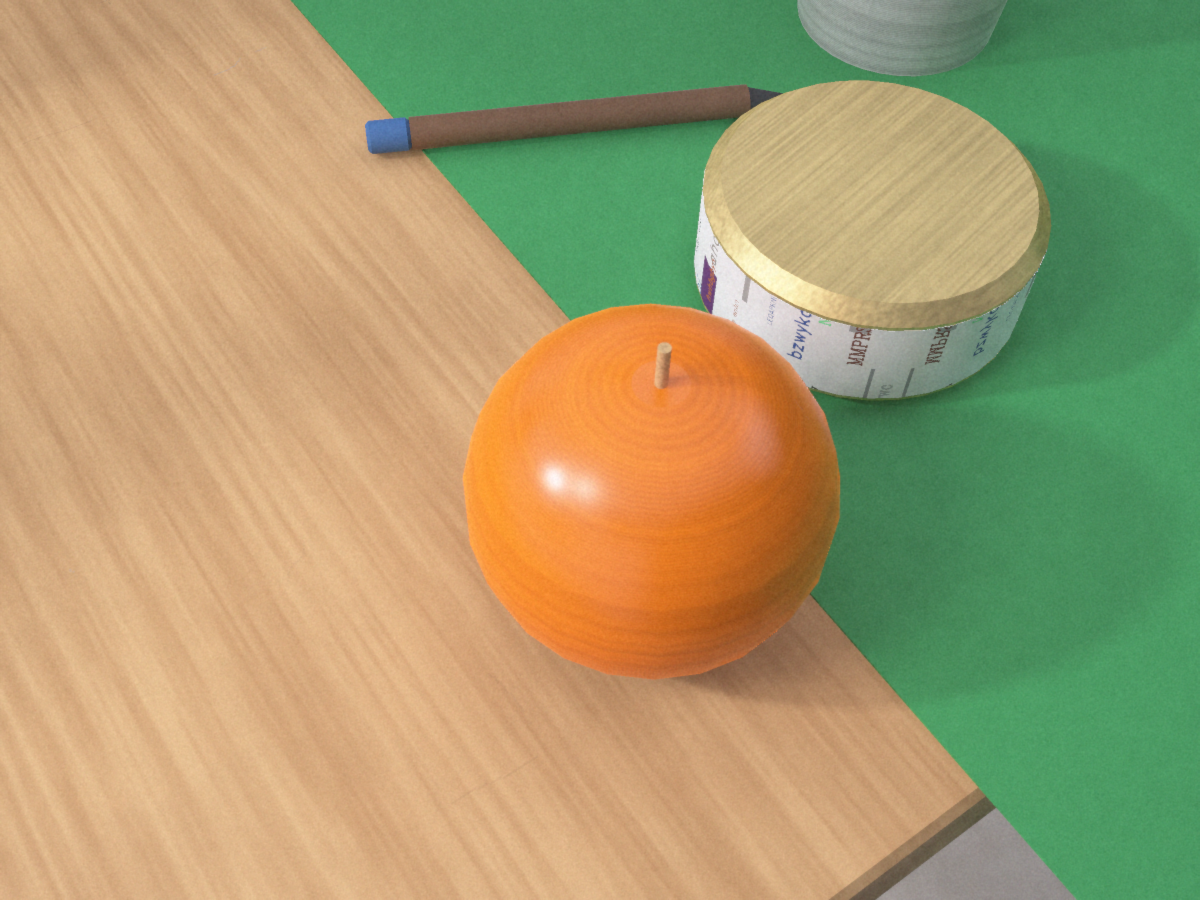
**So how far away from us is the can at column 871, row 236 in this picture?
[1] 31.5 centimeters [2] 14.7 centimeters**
1

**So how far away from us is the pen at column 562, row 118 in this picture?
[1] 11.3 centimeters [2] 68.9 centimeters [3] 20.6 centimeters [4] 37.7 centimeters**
4

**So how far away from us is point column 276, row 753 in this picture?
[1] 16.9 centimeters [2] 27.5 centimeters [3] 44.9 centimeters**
2

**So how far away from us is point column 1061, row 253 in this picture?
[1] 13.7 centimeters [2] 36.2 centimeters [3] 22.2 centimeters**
2

